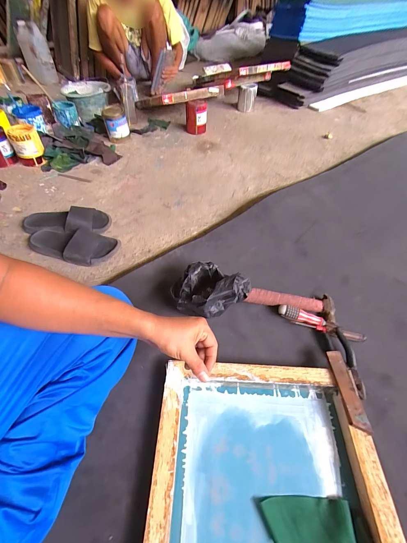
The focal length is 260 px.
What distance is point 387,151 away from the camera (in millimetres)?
1146

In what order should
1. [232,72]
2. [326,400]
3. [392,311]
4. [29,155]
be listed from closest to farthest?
[326,400] → [392,311] → [29,155] → [232,72]

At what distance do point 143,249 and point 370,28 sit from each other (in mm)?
1566

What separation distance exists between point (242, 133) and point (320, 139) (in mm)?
391

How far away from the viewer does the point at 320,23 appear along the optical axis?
1.190 meters

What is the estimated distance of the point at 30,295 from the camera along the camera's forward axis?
36.6 cm

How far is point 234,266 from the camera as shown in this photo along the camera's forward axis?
0.767m

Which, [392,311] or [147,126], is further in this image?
[147,126]

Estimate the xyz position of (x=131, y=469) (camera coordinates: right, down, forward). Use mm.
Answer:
(-127, 350, 462)

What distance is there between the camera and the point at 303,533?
40.5cm

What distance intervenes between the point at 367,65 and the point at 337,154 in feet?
1.999

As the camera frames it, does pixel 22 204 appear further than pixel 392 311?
Yes

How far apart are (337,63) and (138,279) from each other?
1.514 metres

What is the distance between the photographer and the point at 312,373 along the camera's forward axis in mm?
534

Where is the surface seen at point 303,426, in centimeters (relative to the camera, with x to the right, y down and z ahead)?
(19.3, 29.7, 50.1)

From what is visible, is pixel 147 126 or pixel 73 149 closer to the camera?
pixel 73 149

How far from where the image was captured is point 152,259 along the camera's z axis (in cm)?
78.8

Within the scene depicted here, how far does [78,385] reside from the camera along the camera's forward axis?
43.9cm

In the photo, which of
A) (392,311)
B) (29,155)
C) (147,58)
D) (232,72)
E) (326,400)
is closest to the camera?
(326,400)

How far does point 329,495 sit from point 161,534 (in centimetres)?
27.5

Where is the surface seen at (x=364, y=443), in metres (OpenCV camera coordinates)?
(0.279, 0.299, 0.453)

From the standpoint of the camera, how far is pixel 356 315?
66.2 centimetres

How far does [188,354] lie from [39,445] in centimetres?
26.8
